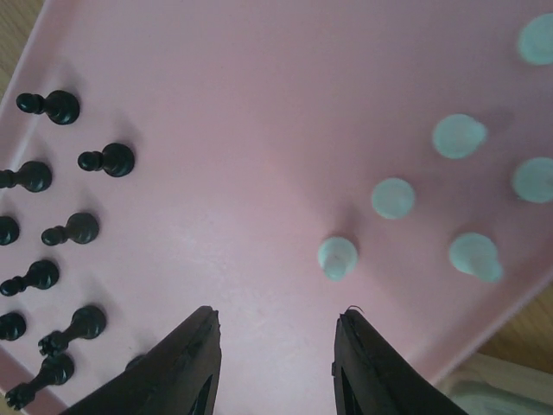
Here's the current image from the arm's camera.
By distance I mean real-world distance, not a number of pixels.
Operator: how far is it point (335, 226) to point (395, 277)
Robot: 3.2 centimetres
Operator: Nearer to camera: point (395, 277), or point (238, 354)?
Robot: point (395, 277)
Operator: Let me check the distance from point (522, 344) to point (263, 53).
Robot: 15.5 centimetres
